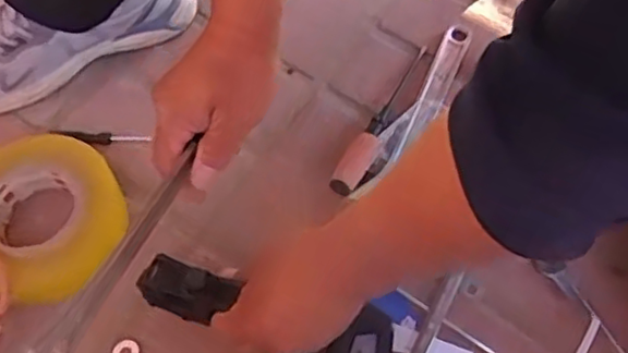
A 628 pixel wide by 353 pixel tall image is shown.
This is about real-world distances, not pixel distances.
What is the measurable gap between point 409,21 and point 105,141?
1.171 feet

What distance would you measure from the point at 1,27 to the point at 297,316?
414 mm

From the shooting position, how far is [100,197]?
0.64 m

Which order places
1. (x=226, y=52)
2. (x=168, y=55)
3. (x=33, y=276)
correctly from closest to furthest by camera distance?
(x=226, y=52) → (x=33, y=276) → (x=168, y=55)

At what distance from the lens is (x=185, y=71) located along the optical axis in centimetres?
48.3

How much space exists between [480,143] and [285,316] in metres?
0.22

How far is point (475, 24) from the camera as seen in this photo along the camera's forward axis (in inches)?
30.12

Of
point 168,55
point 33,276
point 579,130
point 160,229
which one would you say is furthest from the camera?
point 168,55

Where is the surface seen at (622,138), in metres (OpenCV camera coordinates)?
(0.127, -0.016, 0.281)

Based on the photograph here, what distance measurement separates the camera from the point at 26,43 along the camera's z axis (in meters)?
0.66

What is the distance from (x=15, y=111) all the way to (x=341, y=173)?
333mm

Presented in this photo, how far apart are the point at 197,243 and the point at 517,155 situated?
396 millimetres

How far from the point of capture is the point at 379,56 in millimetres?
754

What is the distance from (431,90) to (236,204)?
235 millimetres

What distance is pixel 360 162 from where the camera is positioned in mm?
661

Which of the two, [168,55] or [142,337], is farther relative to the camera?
[168,55]

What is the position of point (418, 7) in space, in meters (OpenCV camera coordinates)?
(0.121, -0.196, 0.783)

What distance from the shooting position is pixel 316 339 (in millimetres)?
512

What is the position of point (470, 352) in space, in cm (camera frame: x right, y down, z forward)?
(13.7, 15.3, 61.1)

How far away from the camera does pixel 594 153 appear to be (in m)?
0.29

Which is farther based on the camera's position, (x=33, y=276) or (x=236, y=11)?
(x=33, y=276)

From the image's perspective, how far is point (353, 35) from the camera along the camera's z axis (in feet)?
2.52

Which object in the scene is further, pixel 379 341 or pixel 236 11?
pixel 379 341
